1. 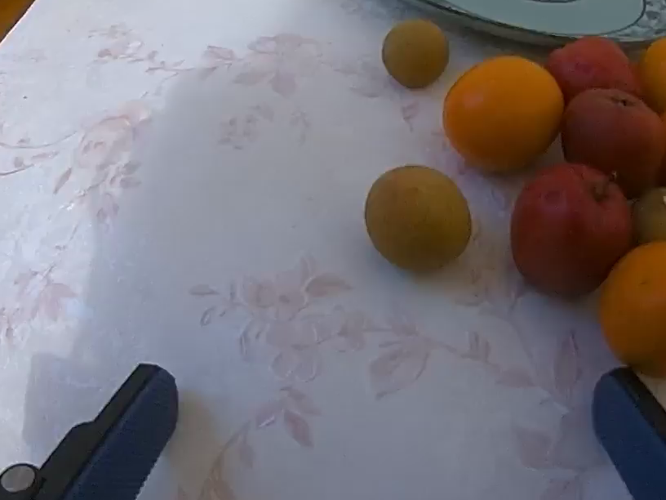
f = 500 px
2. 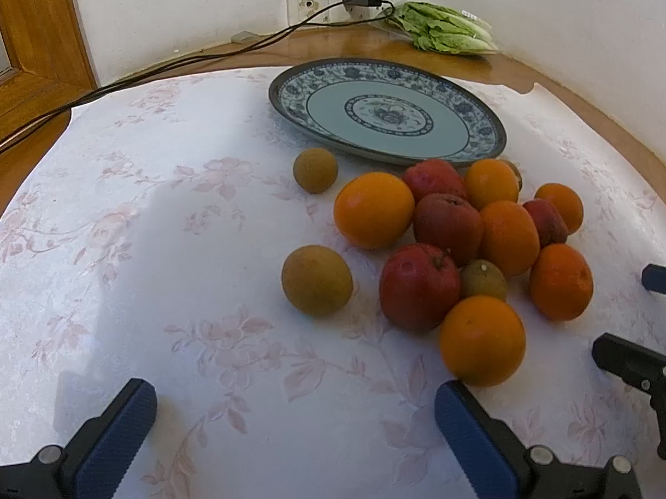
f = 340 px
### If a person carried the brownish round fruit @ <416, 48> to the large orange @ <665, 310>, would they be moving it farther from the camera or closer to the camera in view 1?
closer

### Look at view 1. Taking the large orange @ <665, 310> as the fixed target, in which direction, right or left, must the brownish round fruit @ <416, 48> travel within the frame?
right

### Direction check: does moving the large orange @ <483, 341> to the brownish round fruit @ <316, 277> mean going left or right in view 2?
left

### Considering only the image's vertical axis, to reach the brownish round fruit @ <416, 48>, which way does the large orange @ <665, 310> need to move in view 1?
up

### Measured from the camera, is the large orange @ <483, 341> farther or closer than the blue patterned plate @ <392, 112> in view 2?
closer

